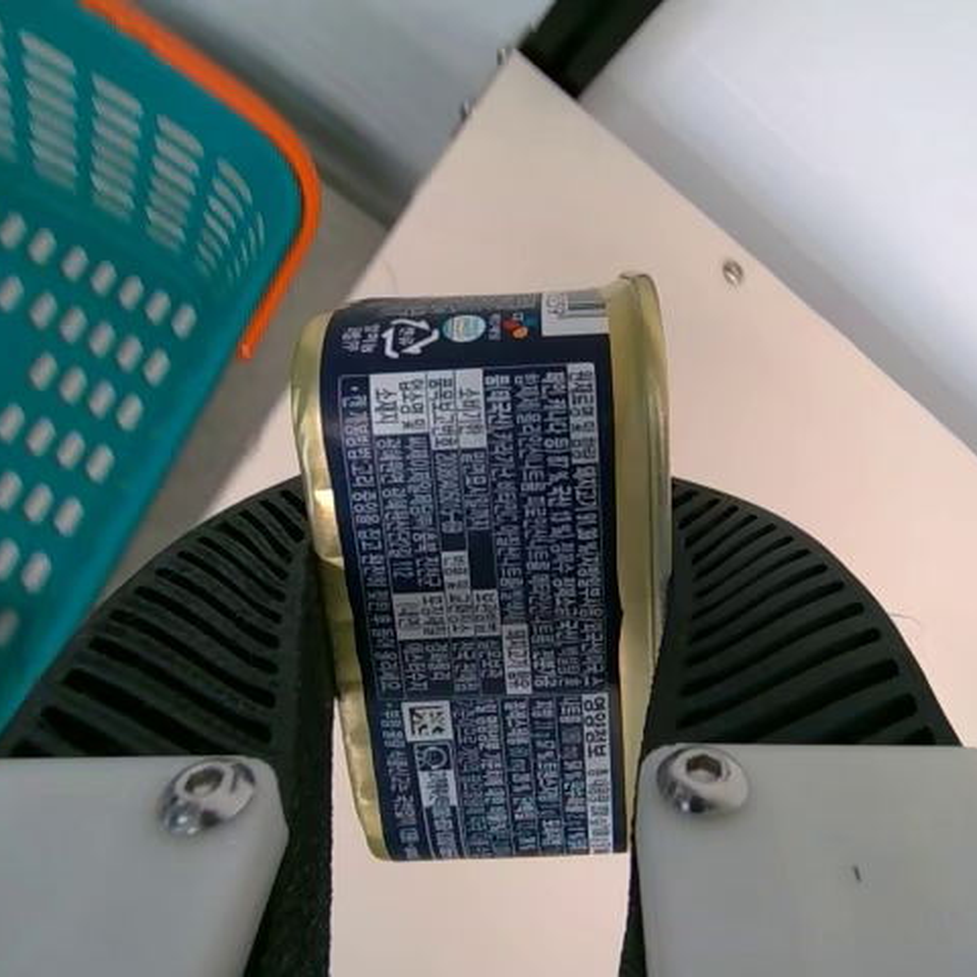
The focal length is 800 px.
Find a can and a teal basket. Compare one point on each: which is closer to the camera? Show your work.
Can: pixel (483, 432), depth ≈ 10.5 cm
Teal basket: pixel (106, 218), depth ≈ 51.1 cm
Comparison: 10.5 < 51.1
Closer to the camera: can
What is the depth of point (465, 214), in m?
0.39
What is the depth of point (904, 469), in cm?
52.4
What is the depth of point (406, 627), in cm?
11.3
